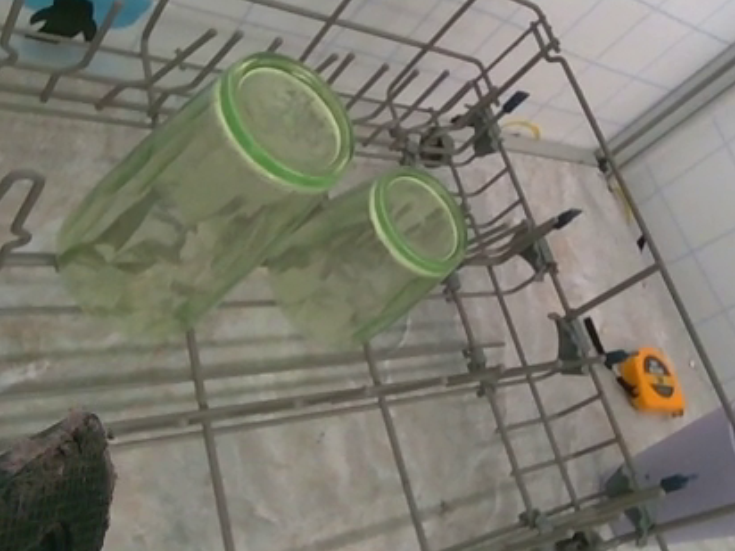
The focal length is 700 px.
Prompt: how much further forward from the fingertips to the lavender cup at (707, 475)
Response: 246 millimeters

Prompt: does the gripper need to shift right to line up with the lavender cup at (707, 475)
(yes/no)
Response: yes

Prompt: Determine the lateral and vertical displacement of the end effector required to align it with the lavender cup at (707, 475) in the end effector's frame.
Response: 170 millimeters right, then 282 millimeters down

